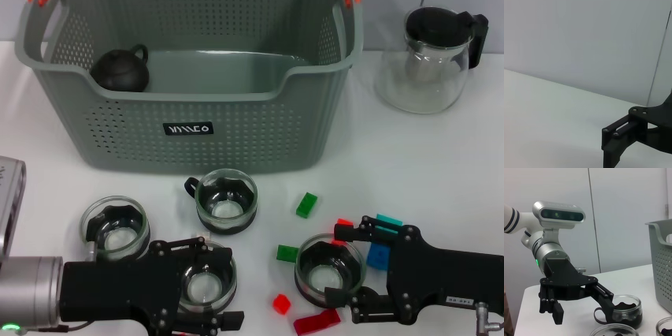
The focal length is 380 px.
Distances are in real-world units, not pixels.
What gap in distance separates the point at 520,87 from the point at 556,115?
156 millimetres

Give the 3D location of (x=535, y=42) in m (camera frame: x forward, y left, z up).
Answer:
(0.863, 0.120, 0.095)

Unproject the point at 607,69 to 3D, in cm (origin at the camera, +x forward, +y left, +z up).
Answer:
(85.3, -4.4, 3.2)

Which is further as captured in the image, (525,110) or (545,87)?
(545,87)

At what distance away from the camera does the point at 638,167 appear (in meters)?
0.53

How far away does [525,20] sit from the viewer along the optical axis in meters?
0.85

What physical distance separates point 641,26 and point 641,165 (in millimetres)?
373

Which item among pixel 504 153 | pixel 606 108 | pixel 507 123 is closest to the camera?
pixel 504 153

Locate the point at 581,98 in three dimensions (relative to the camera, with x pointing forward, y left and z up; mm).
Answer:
(787, 14, -31)

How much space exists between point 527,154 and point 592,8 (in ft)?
1.39

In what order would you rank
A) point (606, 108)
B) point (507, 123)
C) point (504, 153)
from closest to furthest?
point (504, 153), point (507, 123), point (606, 108)

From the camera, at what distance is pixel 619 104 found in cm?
80.3

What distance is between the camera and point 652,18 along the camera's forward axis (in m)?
0.81

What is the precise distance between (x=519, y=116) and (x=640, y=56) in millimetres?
328

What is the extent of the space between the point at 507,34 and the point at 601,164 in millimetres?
461

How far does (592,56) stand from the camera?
0.85m

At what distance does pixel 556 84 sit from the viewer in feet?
2.82

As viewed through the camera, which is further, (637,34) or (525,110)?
(637,34)

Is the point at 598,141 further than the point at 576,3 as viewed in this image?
No

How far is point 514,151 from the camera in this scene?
507mm

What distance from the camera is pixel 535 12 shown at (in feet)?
2.78

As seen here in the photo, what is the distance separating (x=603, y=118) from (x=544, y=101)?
0.387ft

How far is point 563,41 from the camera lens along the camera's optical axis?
85.3cm
